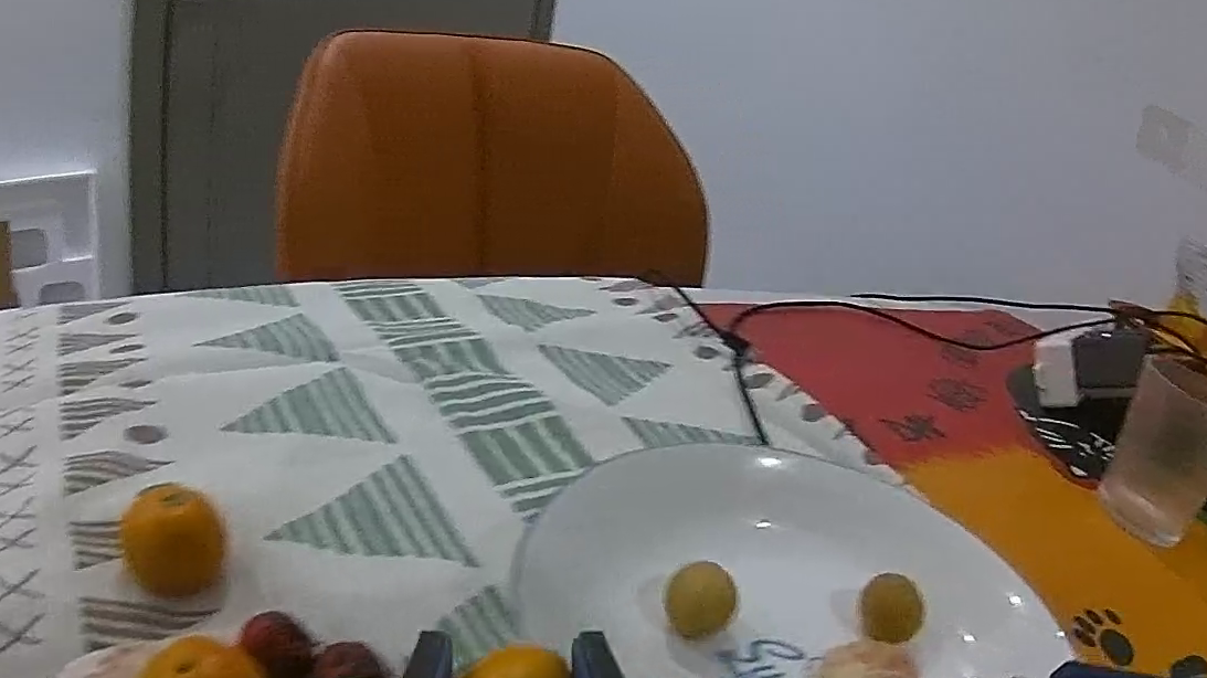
Q: Can the hand, opened 10 mm, get around the green-yellow fruit located at <698, 594>?
(A) No
(B) Yes
A: (A) No
Q: How far away from the viewer does the plastic cup located at <1183, 434> sit?
(A) 546 mm
(B) 367 mm
A: (B) 367 mm
Q: Give me the direct distance from the plastic cup located at <1183, 434> to the orange located at <170, 529>.
(A) 5085 mm
(B) 525 mm
(C) 1119 mm
(D) 2386 mm
A: (B) 525 mm
